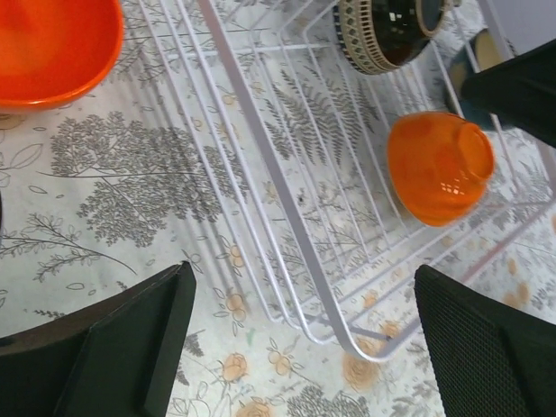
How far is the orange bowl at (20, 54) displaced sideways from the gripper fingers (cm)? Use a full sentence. Centering the tool tip on the orange bowl at (20, 54) calls for a sideways translation of 15.4 cm left.
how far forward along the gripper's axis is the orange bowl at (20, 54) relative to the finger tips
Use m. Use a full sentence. Moving straight along its axis, the tool tip reaches the level of the orange bowl at (20, 54) after 0.121 m.
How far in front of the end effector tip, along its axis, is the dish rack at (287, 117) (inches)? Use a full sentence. Projected onto the approach axis, the distance from the fingertips to the dish rack at (287, 117) comes to 8.0 in.
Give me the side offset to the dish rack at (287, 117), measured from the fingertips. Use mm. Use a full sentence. Centering the tool tip on the dish rack at (287, 117) calls for a sideways translation of 15 mm left.
